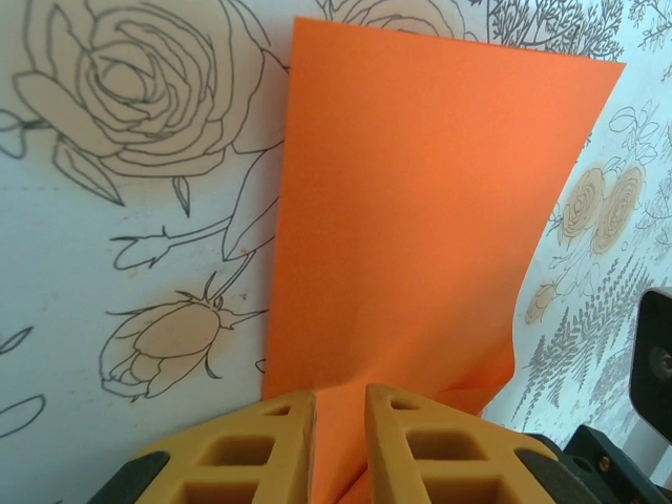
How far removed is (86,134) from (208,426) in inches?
2.02

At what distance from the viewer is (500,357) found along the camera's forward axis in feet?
0.501

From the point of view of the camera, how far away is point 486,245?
0.112 metres

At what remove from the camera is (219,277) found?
6.7 centimetres

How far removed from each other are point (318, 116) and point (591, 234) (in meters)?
0.146

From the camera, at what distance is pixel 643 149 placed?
16.4cm

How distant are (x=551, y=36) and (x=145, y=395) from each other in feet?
0.378

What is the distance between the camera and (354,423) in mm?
106

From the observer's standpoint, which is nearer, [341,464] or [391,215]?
[391,215]

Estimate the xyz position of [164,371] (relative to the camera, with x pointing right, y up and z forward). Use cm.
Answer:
(-2.7, -2.0, 6.7)

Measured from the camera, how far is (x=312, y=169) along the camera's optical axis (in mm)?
69

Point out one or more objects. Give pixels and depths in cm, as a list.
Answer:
- paper (420, 209): 8.8 cm

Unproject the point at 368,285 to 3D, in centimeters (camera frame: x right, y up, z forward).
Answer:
(0.8, -0.7, 8.8)

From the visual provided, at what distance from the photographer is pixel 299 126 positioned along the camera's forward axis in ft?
0.211

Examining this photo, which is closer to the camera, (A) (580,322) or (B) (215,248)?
(B) (215,248)

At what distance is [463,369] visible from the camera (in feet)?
0.456

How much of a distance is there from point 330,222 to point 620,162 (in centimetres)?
13.7

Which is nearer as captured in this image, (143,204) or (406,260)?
(143,204)
